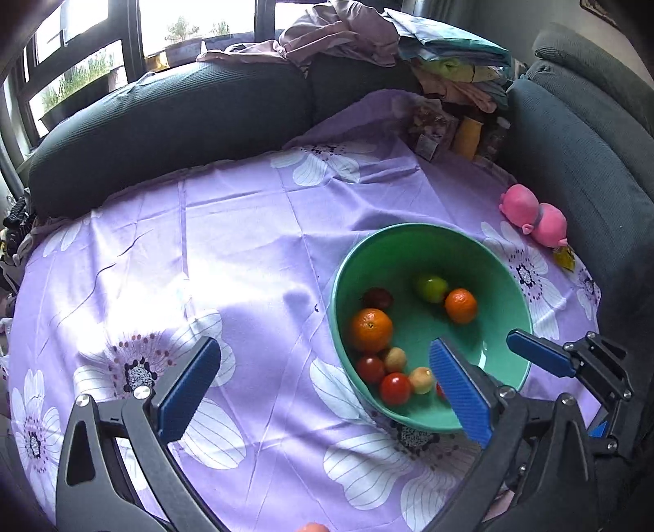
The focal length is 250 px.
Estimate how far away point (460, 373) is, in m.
0.081
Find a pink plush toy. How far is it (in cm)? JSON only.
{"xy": [521, 204], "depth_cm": 37.8}
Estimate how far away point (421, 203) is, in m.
0.389
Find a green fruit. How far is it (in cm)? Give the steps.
Location: (432, 289)
Edge pixels: (424, 300), (436, 275)
Size in the image = sqrt((436 - 424)**2 + (300 - 275)**2) = 28 px
Physical size ~ 3.1 cm
Distance from the camera = focal length * physical size / size in the image = 250 * 3.1 / 28 = 27.7 cm
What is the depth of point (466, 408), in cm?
7.1
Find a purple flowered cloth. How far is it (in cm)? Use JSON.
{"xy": [230, 252], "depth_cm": 30.7}
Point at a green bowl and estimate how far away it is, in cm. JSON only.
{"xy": [396, 253], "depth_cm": 26.5}
